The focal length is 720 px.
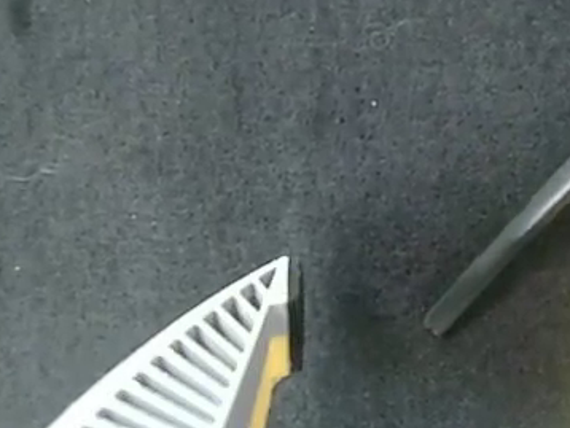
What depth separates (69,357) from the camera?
0.483 feet

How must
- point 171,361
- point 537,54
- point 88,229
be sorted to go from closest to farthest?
point 171,361
point 537,54
point 88,229

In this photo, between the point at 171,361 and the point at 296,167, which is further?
the point at 296,167

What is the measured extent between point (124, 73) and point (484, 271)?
7.7 centimetres

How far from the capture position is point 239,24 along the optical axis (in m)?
0.134

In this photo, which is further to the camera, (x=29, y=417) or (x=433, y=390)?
(x=29, y=417)

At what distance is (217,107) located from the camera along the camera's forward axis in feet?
0.446

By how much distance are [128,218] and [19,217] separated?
0.075 ft

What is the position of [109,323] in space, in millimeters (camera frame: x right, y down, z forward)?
(-34, 21, 145)

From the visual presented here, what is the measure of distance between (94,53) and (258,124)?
36 millimetres

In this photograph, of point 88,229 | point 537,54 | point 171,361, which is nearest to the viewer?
point 171,361

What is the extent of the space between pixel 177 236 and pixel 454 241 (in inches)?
2.04

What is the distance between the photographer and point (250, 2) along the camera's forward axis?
13.3 centimetres

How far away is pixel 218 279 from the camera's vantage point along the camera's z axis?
0.138 meters

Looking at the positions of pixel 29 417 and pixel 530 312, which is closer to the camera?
pixel 530 312

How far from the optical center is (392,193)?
0.129 m

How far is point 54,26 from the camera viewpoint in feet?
0.468

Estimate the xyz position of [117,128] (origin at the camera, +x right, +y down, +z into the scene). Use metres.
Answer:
(-0.032, -0.017, 0.141)

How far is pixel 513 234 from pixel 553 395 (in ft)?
0.093

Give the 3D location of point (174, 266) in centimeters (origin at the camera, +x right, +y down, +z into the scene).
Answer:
(-2.1, 1.0, 14.0)

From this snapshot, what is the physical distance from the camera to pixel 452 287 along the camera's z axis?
128mm

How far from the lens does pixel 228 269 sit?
0.138 meters

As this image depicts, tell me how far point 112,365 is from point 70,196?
0.034 meters
